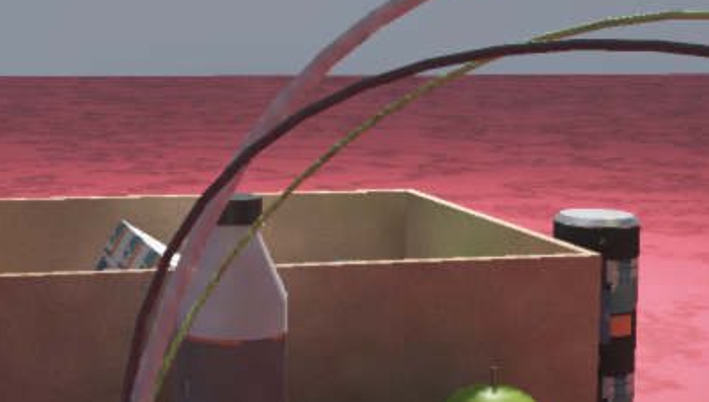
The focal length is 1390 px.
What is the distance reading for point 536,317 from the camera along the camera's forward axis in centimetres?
82.2

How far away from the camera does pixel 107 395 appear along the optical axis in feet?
2.443

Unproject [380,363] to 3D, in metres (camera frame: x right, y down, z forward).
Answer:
(0.014, 0.092, 0.794)

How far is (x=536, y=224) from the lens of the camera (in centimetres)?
175.2

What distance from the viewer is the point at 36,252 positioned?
1013 millimetres

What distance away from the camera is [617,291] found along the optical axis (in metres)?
0.880

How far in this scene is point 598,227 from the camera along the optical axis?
873mm

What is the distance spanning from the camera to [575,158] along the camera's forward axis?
254.5 cm

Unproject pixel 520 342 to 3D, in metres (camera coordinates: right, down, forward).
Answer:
(0.095, 0.081, 0.821)

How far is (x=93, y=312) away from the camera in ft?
2.414
